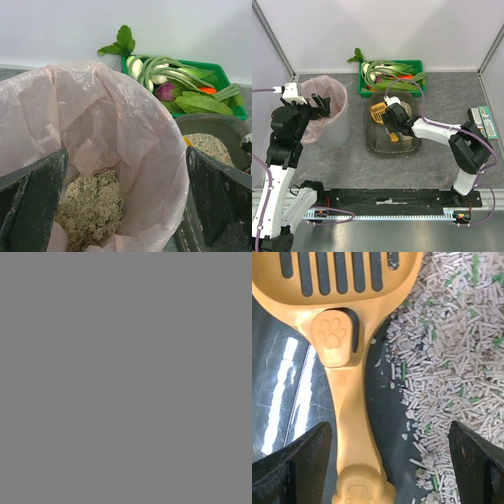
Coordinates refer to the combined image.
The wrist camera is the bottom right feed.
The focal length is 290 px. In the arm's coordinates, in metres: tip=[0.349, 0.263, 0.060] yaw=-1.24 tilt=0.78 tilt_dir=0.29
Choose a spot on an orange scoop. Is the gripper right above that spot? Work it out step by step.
Orange scoop: at (347, 400)
Where the gripper would land: (387, 415)
Gap right in the image ≈ -0.023 m
Gap up in the image ≈ 0.012 m
Image right, in the arm's axes = (cos(yaw), sin(yaw)) = (cos(-1.24), sin(-1.24)) = (0.325, -0.946)
Image up, in the arm's axes = (-sin(yaw), cos(yaw)) = (0.946, 0.325)
Move = gap right × image right + gap up × image up = -0.023 × (0.325, -0.946) + 0.012 × (0.946, 0.325) = (0.004, 0.026) m
Goal = tip + move = (0.349, 0.263) + (0.004, 0.026) = (0.353, 0.289) m
Length of the move = √(0.004² + 0.026²) = 0.026 m
Lined up (within 0.02 m)? 0.026 ≥ 0.02, so no
